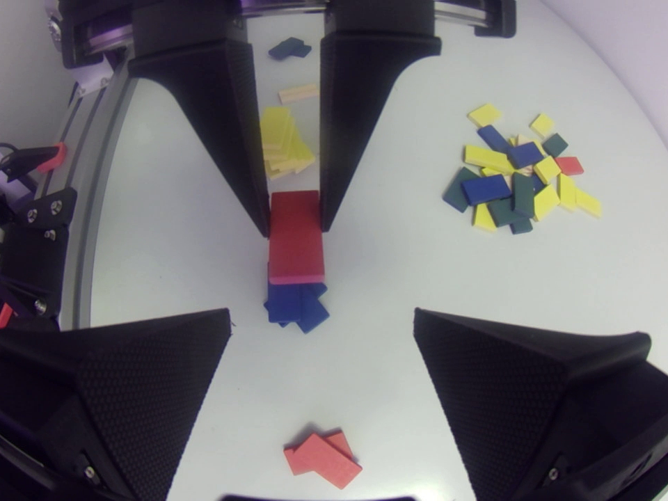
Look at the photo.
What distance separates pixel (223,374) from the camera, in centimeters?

20.3 cm

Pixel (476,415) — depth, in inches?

2.7 in

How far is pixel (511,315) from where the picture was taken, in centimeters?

21.9 cm

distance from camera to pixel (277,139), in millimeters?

226 mm

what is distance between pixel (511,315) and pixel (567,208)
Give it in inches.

5.3 in

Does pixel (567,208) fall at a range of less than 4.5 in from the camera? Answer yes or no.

no

